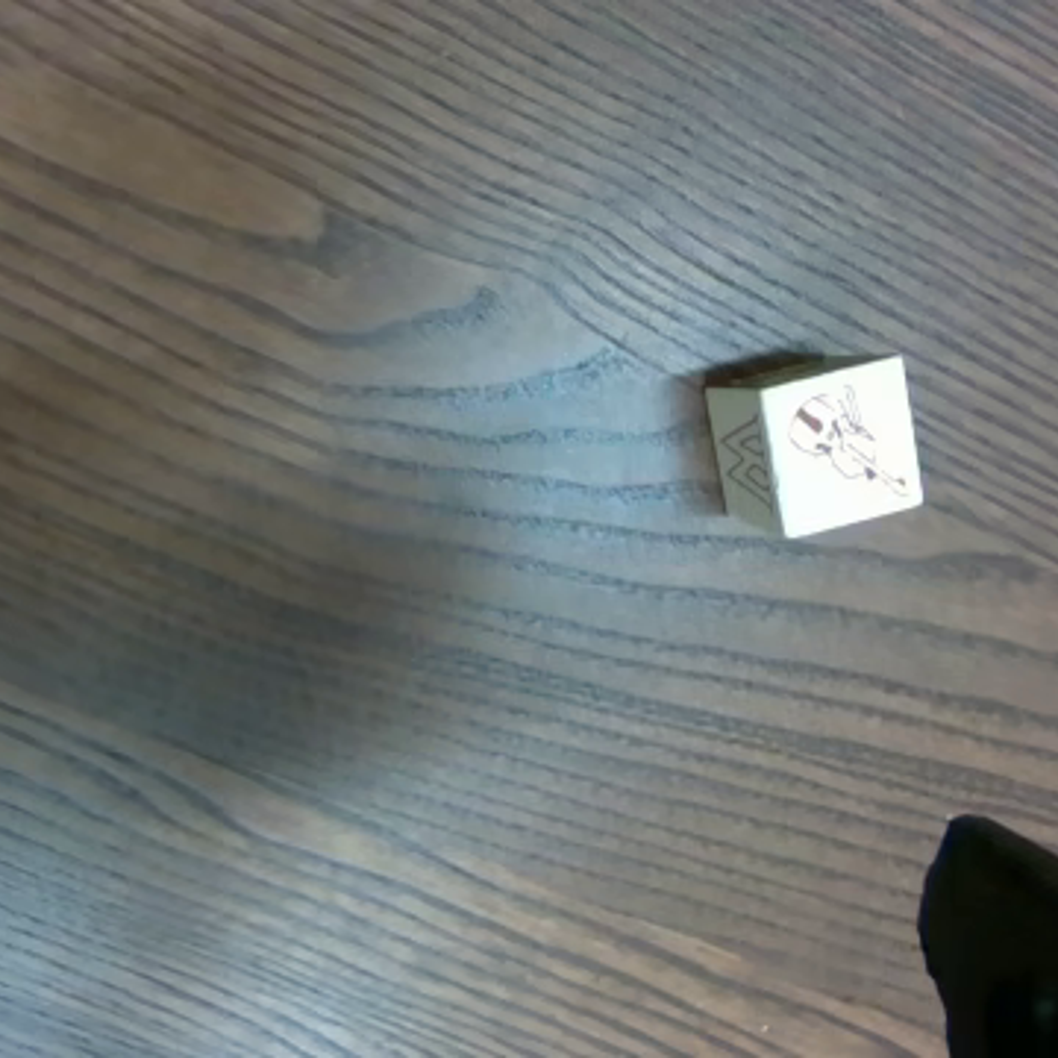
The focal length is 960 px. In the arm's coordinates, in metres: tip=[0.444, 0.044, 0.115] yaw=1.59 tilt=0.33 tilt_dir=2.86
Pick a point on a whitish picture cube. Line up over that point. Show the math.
Whitish picture cube: at (812, 424)
Spot straight below the gripper: (355, 607)
Gap right in the picture ≈ 0.089 m
Gap up in the picture ≈ 0.042 m
Picture right, in the arm's axes = (cos(yaw), sin(yaw)) = (cos(1.59), sin(1.59)) = (-0.019, 1.000)
Picture up, in the arm's axes = (-sin(yaw), cos(yaw)) = (-1.000, -0.019)
Move = gap right × picture right + gap up × picture up = 0.089 × (-0.019, 1.000) + 0.042 × (-1.000, -0.019) = (-0.044, 0.088) m
Goal = tip + move = (0.444, 0.044) + (-0.044, 0.088) = (0.400, 0.132) m
Distance to move = √((-0.044)² + 0.088²) = 0.098 m
Lined up before moving (within 0.02 m)? 0.098 ≥ 0.02, so no
